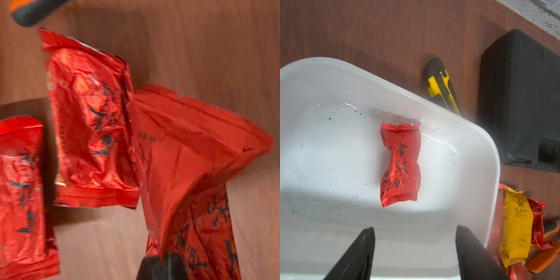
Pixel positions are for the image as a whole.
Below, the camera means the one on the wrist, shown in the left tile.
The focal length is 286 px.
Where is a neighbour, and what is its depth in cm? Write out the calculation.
Location: (92, 125)
Edges: (84, 45), (100, 207)
Apparent size = sqrt((100 - 84)**2 + (207 - 45)**2) = 163 px
True size ~ 8.6 cm
Distance = focal length * true size / apparent size = 286 * 8.6 / 163 = 15.1 cm
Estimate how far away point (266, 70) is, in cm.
15.7
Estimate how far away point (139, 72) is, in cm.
17.1
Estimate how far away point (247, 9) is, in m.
0.16
